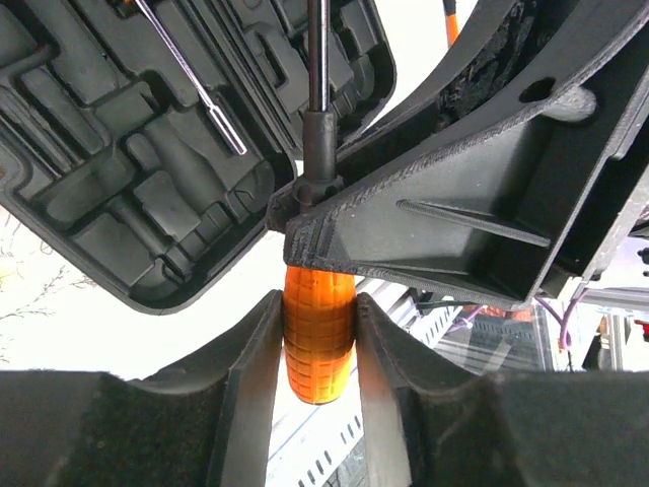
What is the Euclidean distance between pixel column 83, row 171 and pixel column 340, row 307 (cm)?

Approximately 16.4 centimetres.

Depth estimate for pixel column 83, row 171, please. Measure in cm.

Approximately 20.5 centimetres.

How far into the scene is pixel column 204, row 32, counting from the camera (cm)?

Approximately 22.8 centimetres.

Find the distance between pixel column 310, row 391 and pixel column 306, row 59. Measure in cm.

Approximately 24.2 centimetres.

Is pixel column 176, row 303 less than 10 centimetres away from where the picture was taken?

No.

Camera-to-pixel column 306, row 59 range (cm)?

Approximately 28.9 centimetres.

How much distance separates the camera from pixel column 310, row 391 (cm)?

Approximately 14.0 centimetres.

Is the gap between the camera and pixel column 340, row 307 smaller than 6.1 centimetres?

No.

